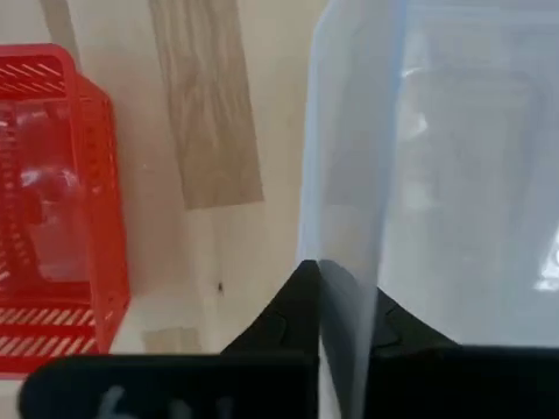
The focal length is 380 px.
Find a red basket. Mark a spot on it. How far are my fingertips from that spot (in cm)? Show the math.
Where the fingertips would meet: pixel (314, 276), depth ≈ 10.9 cm
Red basket: pixel (15, 281), depth ≈ 23.0 cm
Ahead = object depth - fingertip depth = 23.0 - 10.9 = 12.1 cm
Right of the fingertips ≈ -17.2 cm
Down from the fingertips ≈ 2.4 cm
Distance = sqrt(ahead^2 + right^2 + down^2) = sqrt(12.1^2 + (-17.2)^2 + 2.4^2) = 21.2 cm
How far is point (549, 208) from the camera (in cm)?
20.7
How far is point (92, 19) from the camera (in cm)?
19.8
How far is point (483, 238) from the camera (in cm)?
21.2
